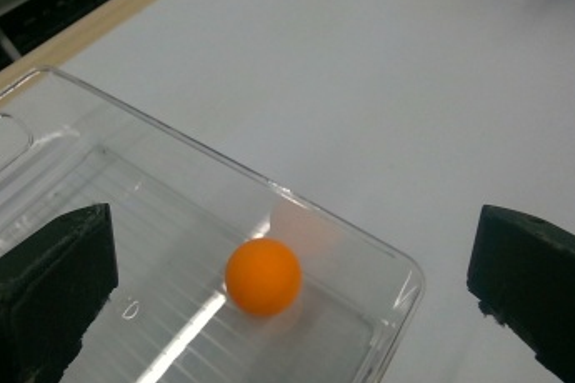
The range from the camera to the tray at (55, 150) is 303 millimetres.
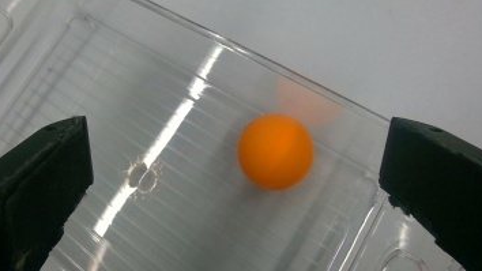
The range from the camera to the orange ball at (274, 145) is 149 millimetres.
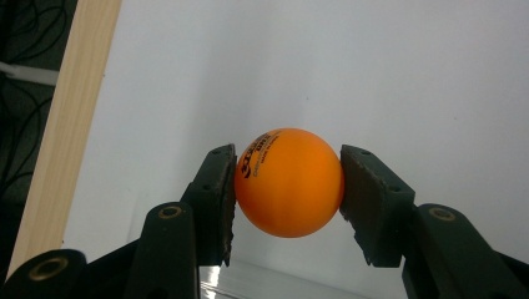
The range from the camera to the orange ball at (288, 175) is 77 millimetres.
